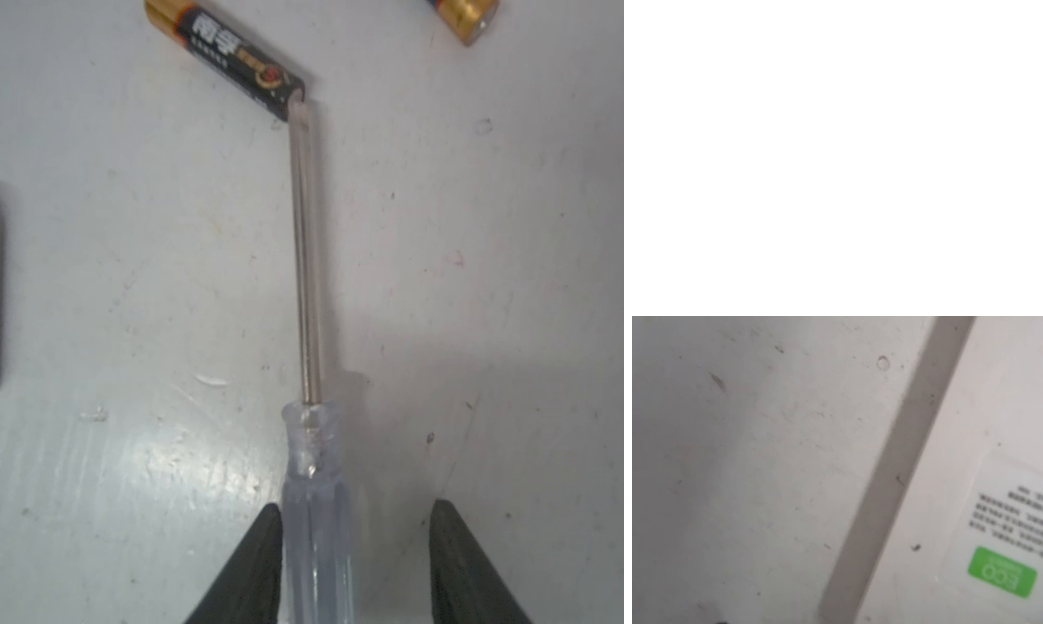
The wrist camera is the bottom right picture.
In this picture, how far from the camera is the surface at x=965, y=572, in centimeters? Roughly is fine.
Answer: roughly 8 centimeters
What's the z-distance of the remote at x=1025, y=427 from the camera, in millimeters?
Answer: roughly 74 millimeters
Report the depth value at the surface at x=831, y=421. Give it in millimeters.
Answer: roughly 101 millimeters
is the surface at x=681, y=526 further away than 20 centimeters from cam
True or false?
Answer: false
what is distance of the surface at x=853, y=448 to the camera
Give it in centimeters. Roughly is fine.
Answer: roughly 10 centimeters
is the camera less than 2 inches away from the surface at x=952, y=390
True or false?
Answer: false
